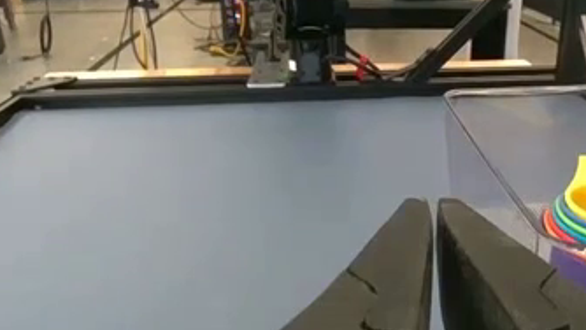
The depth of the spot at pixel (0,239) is 48.4 cm.
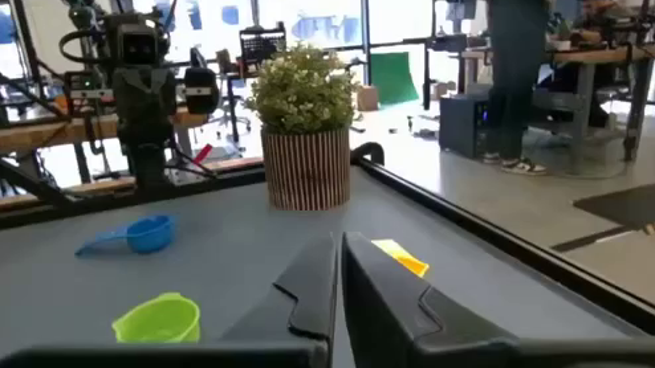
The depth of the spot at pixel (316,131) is 60.8 cm.
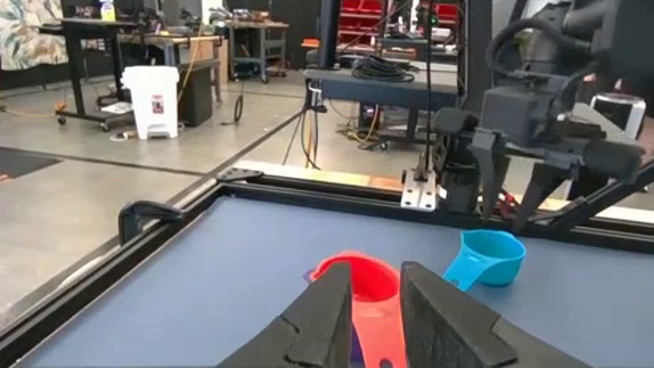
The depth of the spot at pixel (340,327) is 7.2 cm.
